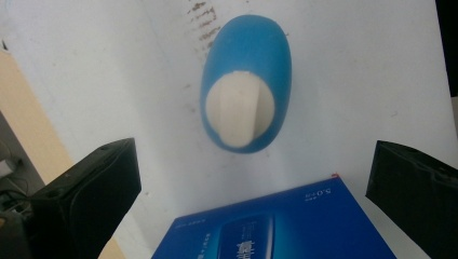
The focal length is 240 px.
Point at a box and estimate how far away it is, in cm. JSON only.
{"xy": [306, 222], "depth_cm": 24.7}
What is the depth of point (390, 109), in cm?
28.1
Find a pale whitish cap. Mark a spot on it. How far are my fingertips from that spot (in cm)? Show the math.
Where the fingertips would meet: at (249, 145), depth: about 11.4 cm
Pale whitish cap: at (239, 104), depth: about 10.7 cm
Forward = object depth - fingertip depth = 10.7 - 11.4 = -0.7 cm
Right of the fingertips: about -0.5 cm
Down from the fingertips: about -1.9 cm
Straight-line distance = sqrt(forward^2 + right^2 + down^2) = sqrt((-0.7)^2 + (-0.5)^2 + (-1.9)^2) = 2.1 cm
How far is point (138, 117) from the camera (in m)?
0.322
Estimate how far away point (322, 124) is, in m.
0.295
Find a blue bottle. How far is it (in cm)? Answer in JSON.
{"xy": [245, 89], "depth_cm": 10.7}
